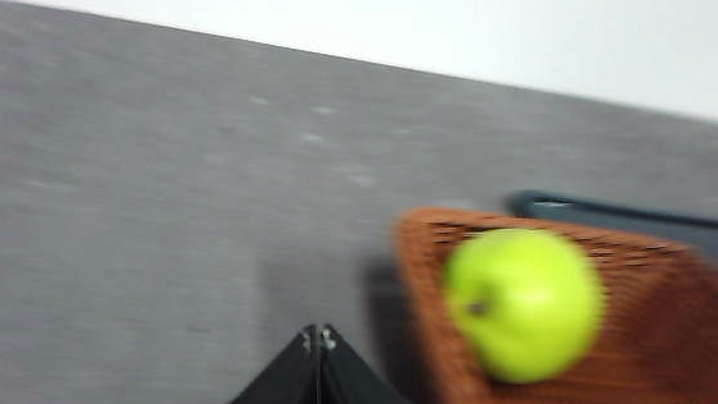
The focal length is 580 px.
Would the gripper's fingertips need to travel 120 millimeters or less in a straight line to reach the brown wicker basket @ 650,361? nope
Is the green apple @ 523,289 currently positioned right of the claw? yep
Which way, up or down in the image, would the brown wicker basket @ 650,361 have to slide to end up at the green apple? up
